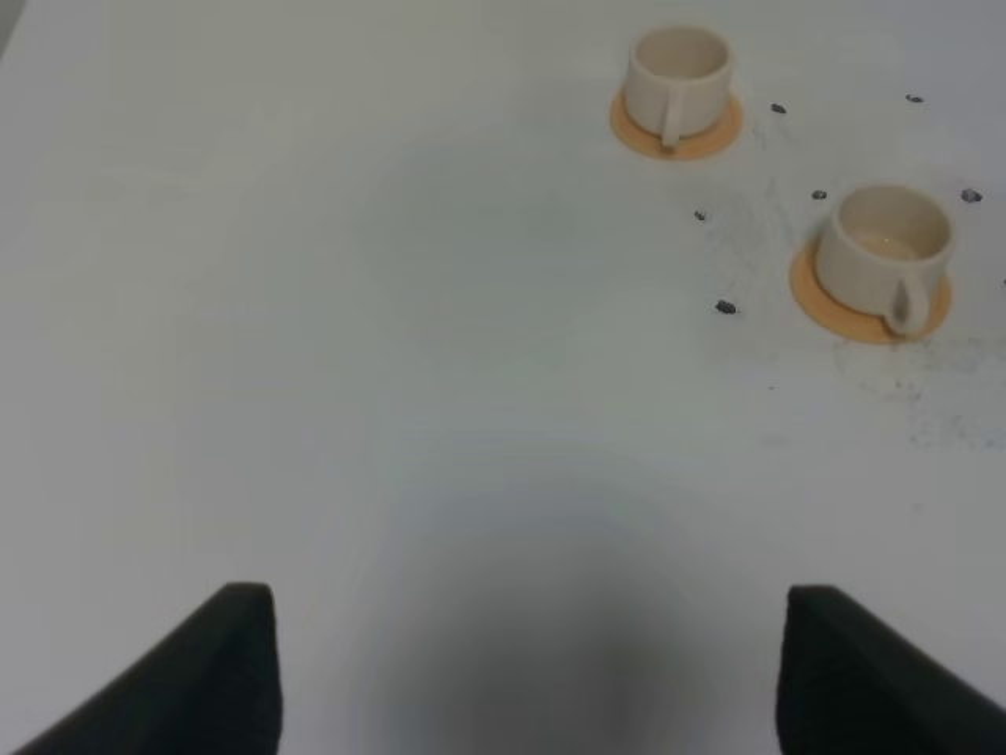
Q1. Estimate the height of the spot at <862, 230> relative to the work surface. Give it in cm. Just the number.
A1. 2.0

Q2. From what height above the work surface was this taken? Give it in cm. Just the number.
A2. 34.4

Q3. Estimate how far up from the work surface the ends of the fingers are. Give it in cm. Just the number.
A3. 22.5

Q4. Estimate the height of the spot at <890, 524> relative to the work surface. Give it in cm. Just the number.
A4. 0.0

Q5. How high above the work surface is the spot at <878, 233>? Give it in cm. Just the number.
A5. 1.7

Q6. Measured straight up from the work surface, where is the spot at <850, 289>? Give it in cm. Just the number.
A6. 1.8

